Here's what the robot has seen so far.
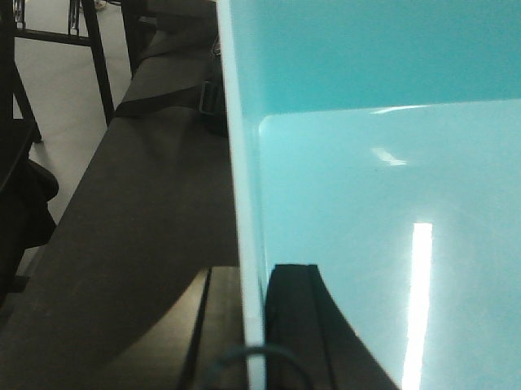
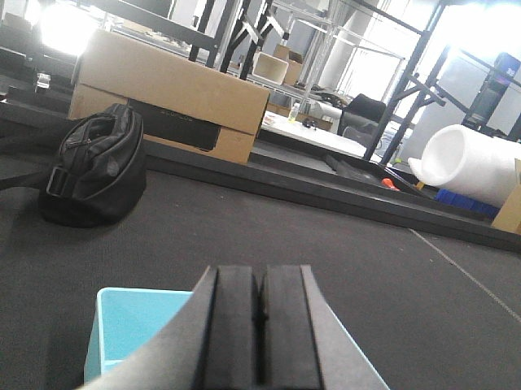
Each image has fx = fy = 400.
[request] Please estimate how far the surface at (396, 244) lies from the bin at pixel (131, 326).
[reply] 38.5 inches
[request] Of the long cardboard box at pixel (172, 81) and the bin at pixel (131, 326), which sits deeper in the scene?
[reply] the long cardboard box
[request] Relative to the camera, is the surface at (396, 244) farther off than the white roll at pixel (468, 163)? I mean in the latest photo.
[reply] no
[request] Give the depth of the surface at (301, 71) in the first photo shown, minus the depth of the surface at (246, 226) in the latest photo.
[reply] -30.2 inches
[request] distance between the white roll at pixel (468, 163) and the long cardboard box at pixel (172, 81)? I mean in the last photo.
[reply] 47.7 inches
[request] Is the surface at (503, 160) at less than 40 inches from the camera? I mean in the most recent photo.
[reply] no
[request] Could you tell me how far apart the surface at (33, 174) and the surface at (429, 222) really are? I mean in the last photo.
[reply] 49.0 inches
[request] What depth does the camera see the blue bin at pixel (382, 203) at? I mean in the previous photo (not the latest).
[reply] 7.7 inches
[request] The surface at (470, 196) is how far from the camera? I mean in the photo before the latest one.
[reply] 7.8 inches
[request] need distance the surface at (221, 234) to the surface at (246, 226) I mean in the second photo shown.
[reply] 3.8 inches
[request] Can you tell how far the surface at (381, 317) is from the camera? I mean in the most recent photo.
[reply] 32.0 inches
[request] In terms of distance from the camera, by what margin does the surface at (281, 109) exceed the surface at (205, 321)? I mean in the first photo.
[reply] 5.6 inches
